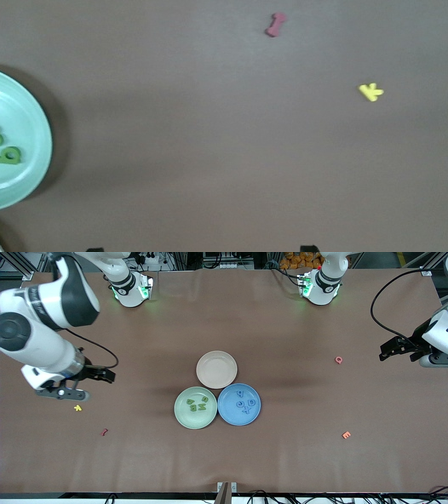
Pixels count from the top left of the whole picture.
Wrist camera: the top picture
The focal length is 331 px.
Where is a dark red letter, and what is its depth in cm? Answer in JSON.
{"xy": [275, 24], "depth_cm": 46.8}
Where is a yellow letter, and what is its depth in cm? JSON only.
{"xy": [370, 91], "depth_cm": 50.4}
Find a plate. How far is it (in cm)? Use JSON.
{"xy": [3, 96], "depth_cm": 44.2}
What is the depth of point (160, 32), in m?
0.457
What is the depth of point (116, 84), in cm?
46.2
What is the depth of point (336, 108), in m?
0.509
